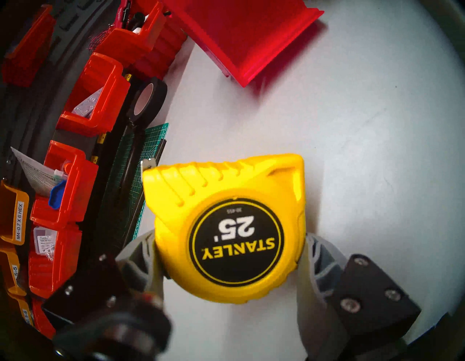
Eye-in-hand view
Which way do you tap the yellow plastic tape measure, right or left in this view, to open the gap between it and the black tape roll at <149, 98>? Right
Suppose the yellow plastic tape measure stays put and the black tape roll gets nudged toward it. Seen from the camera, does the black tape roll slide right or left? Right
Which side edge of the image is the red storage box at <102, 70> close to, left or right? Left
